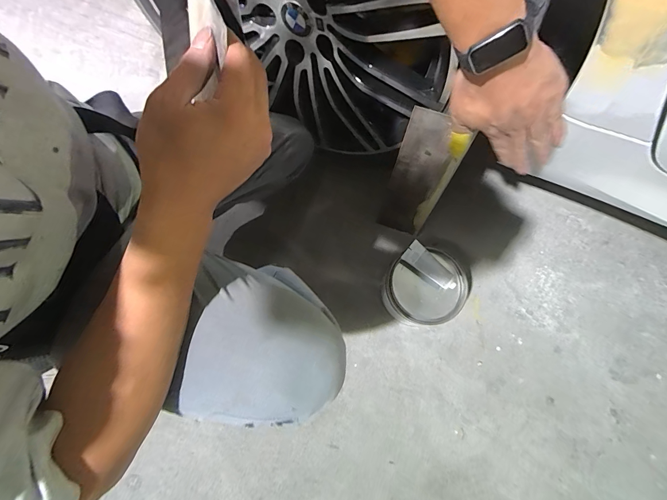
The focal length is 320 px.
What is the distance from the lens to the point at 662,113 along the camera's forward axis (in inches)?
13.54

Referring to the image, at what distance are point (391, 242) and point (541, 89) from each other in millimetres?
454

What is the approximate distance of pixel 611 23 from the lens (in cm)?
28.5

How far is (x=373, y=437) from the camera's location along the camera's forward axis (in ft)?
2.043

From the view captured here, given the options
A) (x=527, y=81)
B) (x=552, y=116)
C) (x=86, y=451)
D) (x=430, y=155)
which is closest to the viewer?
(x=86, y=451)

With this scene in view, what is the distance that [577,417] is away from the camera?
2.052 feet

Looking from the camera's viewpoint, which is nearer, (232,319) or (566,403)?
(232,319)

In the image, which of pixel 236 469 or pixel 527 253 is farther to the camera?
pixel 527 253

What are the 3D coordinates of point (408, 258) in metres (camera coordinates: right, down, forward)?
(0.144, 0.017, 0.620)

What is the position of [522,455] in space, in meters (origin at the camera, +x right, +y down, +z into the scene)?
(0.356, 0.387, 0.610)

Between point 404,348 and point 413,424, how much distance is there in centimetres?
14.2

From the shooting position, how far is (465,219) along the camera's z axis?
0.741 meters

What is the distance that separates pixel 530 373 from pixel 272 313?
0.614 metres

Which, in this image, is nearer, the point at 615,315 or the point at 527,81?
the point at 527,81

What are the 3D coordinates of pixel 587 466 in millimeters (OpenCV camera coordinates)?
(473, 403, 604)

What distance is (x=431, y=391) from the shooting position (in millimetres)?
647

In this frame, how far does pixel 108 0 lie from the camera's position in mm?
924

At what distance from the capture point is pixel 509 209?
2.458 ft

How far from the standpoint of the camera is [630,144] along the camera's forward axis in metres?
0.426

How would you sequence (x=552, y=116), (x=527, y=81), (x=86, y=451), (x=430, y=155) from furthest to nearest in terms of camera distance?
(x=430, y=155)
(x=552, y=116)
(x=527, y=81)
(x=86, y=451)

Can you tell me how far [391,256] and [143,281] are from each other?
55.9 cm

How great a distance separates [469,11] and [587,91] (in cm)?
20.4

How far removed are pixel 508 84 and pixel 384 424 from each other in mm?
595
